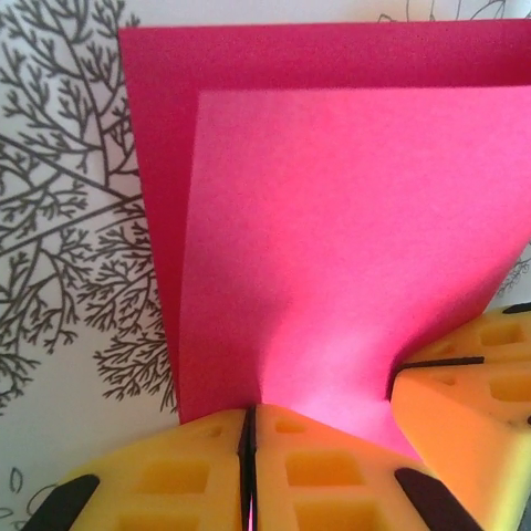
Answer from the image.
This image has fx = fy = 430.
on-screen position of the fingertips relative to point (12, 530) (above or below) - above
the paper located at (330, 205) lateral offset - right: 1.5 centimetres
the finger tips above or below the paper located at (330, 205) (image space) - below
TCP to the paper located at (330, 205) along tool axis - 0.6 centimetres
